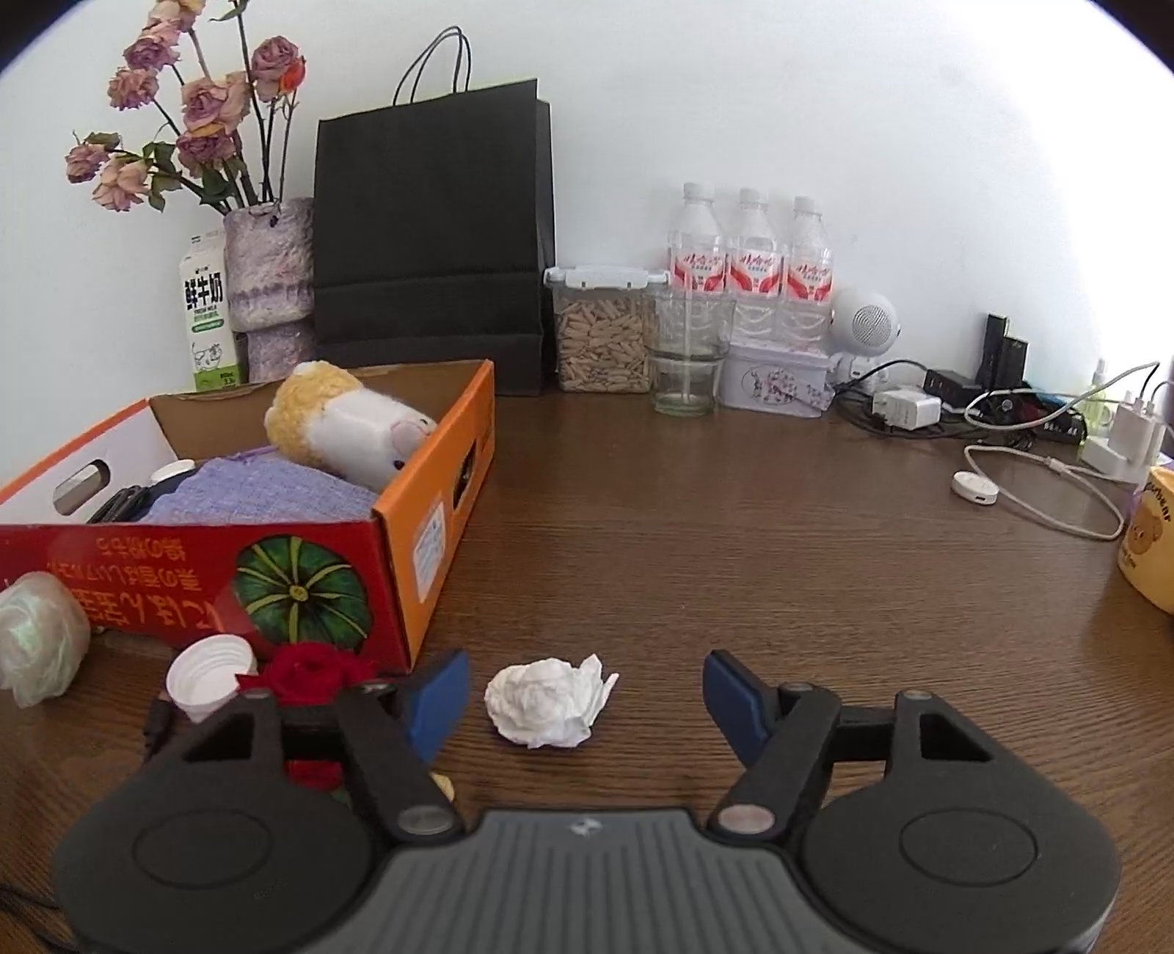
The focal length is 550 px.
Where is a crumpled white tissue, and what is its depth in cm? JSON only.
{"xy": [551, 701], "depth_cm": 17.1}
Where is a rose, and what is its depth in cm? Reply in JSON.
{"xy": [309, 668], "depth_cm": 15.6}
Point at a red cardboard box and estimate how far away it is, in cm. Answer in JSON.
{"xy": [221, 566], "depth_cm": 17.2}
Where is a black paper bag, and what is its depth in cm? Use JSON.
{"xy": [434, 235], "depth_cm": 47.0}
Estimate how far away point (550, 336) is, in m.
0.542
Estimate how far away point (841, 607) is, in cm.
24.0
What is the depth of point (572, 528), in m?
0.304
